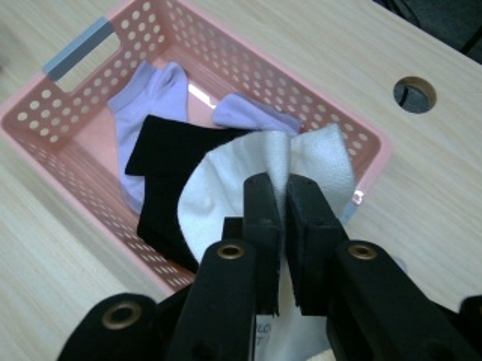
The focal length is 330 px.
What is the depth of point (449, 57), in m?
0.389
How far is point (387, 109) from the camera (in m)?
0.371
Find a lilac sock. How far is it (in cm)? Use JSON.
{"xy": [145, 97], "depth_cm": 37.7}
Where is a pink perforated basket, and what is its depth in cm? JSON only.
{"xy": [67, 142], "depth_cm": 36.3}
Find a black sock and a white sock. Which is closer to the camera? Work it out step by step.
Black sock: at (163, 164), depth ≈ 33.6 cm
White sock: at (222, 187), depth ≈ 12.9 cm
Comparison: 12.9 < 33.6
Answer: white sock
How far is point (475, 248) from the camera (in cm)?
32.4
